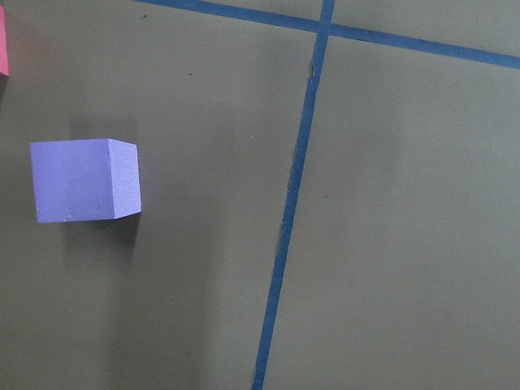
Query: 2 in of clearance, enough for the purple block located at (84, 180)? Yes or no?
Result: No
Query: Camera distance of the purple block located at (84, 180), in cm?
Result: 28.0
